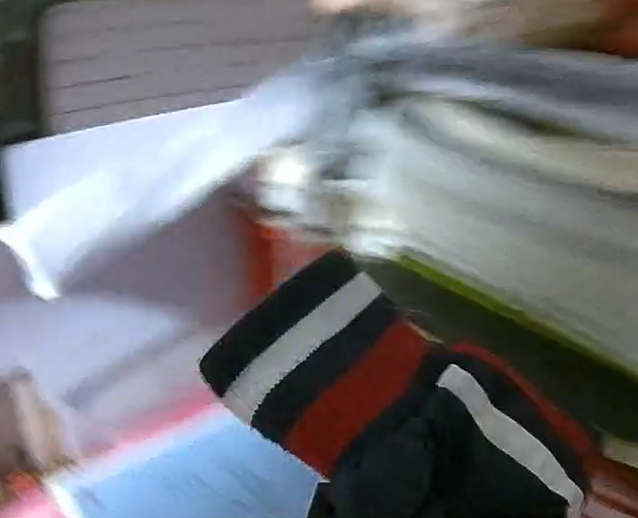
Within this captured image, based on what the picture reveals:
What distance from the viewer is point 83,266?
314mm

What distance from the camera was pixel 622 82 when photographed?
23.3 centimetres

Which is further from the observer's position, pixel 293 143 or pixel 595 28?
pixel 293 143

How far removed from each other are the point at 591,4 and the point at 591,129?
0.107m

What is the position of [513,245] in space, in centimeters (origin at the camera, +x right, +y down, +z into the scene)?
(7.6, -0.6, 26.2)

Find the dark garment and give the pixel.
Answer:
(410, 442)

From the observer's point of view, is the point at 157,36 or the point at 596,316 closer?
the point at 596,316

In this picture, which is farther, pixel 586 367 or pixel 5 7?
pixel 5 7

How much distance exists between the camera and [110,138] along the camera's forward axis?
37.0cm

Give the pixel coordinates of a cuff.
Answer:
(314,356)

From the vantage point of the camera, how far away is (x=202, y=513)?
1.182ft

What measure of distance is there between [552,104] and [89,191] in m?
0.222

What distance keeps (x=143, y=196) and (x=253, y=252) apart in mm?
110

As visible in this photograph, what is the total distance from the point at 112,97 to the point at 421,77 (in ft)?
0.585

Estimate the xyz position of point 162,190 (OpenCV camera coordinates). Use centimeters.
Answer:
(-8.1, -3.7, 35.0)

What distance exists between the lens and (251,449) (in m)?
0.412

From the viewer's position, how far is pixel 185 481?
385 mm

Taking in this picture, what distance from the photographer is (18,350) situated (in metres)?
0.360

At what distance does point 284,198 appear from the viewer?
37.3 cm
